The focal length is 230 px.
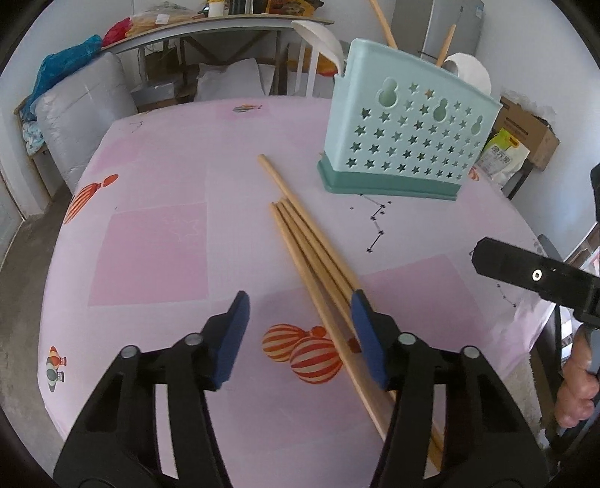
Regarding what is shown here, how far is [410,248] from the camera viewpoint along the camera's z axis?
0.598ft

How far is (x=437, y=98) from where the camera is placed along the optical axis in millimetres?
147

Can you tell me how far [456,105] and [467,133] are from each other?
1.59 inches

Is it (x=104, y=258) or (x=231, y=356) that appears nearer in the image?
(x=231, y=356)

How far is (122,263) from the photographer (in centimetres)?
13.4

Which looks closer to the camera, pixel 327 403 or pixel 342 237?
pixel 327 403

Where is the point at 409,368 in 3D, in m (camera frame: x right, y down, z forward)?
(0.035, 0.042, 0.060)

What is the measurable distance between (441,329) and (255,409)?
133 millimetres

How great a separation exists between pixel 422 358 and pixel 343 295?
0.263ft

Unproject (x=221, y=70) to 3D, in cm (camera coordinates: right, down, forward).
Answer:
(-50.7, -106.4, 109.8)

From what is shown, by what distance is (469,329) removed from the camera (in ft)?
0.442

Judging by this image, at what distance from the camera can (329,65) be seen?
1536 mm

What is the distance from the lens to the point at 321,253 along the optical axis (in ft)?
0.531

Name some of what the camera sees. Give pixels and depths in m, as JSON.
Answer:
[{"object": "pale green holder", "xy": [405, 135], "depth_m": 0.177}, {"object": "pink tablecloth", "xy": [149, 244], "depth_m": 0.150}]

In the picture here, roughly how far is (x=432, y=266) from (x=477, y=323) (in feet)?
0.217

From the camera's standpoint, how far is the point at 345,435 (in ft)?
0.289

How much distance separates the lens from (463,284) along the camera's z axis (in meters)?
0.163

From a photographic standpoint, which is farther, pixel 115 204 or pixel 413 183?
pixel 413 183
